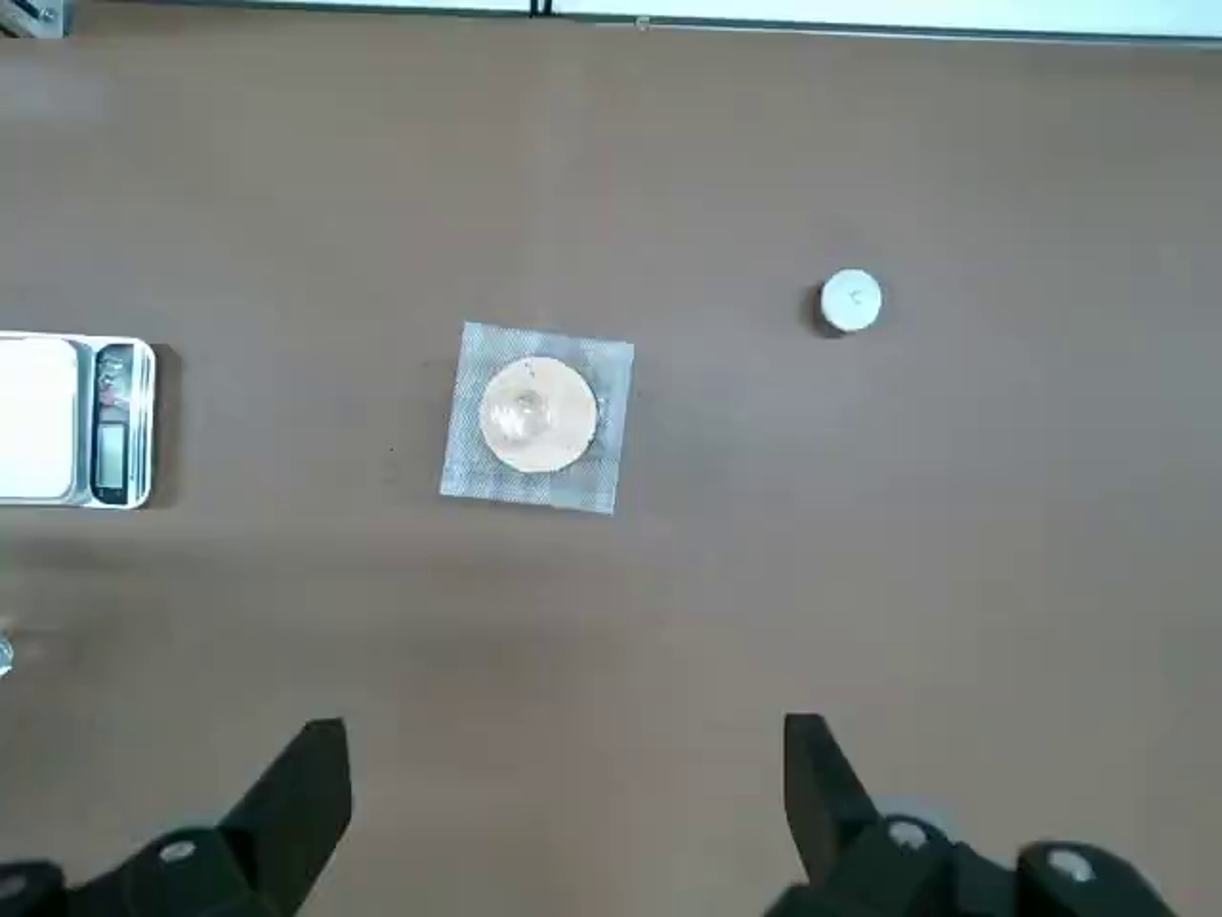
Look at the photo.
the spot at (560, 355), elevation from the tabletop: 13 cm
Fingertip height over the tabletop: 51 cm
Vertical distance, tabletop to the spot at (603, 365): 13 cm
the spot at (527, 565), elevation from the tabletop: 0 cm
